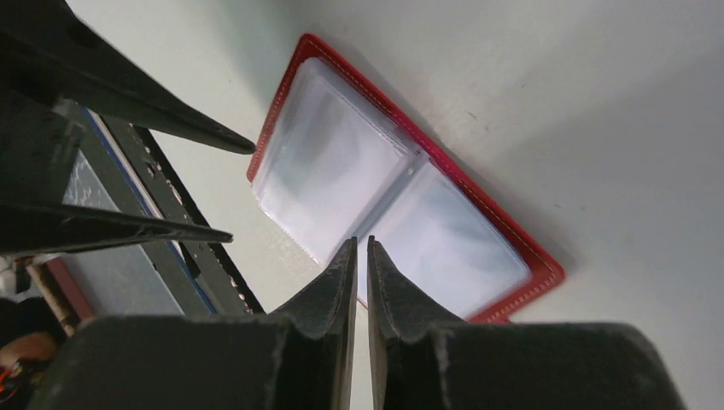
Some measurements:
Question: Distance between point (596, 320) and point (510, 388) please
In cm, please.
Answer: 15.0 cm.

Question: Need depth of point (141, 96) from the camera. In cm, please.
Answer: 14.1 cm.

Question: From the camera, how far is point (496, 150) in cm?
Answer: 14.8 cm.

